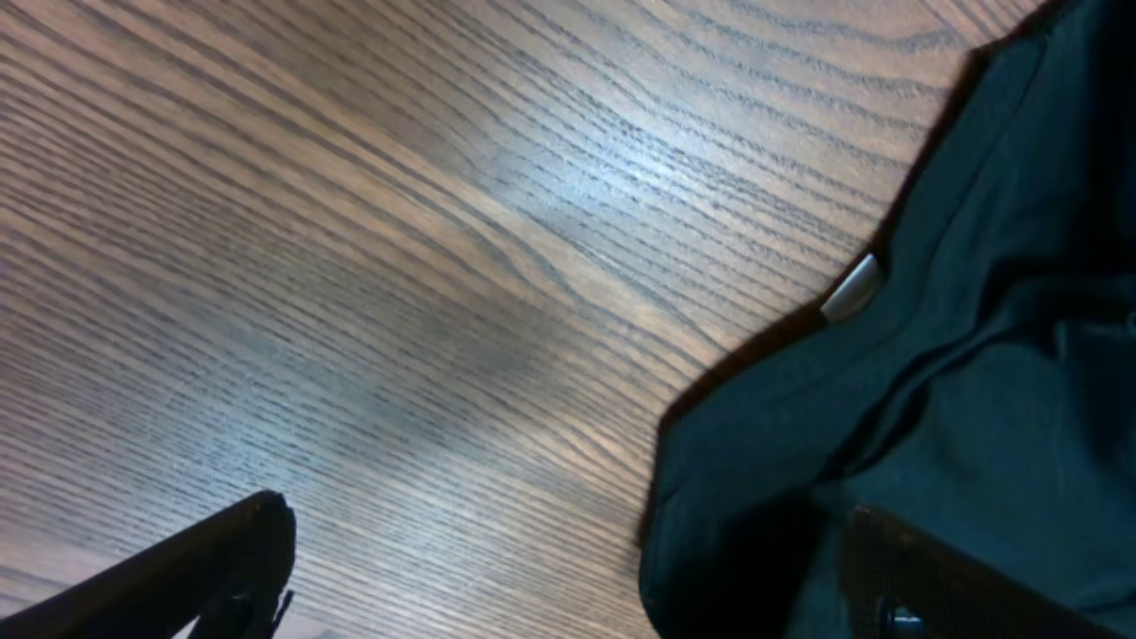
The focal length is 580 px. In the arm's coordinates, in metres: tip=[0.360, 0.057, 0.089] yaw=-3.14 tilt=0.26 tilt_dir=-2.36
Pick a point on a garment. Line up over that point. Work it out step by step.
Garment: pixel (945, 414)
Where the gripper would land: (512, 345)
Gap right in the image ~ 0.168 m
Gap up in the image ~ -0.035 m
Image right, in the arm's axes = (cos(yaw), sin(yaw)) = (cos(-3.14), sin(-3.14)) = (-1.000, -0.002)
Image up, in the arm's axes = (-sin(yaw), cos(yaw)) = (0.002, -1.000)
Move = gap right * image right + gap up * image up = 0.168 * (-1.000, -0.002) + (-0.035) * (0.002, -1.000) = (-0.168, 0.035) m
New position = tip + move = (0.360, 0.057) + (-0.168, 0.035) = (0.192, 0.092) m
Distance to move = sqrt((-0.168)**2 + 0.035**2) = 0.172 m
Lined up before the move (within 0.02 m)? 0.172 >= 0.02, so no
